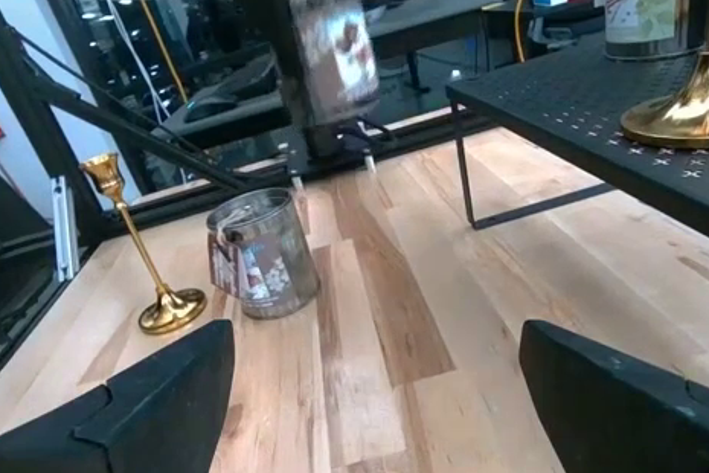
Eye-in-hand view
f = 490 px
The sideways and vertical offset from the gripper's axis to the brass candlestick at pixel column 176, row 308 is 16.9 centimetres to the left and 15.5 centimetres down.
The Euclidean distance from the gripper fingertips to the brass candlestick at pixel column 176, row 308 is 39.6 centimetres.
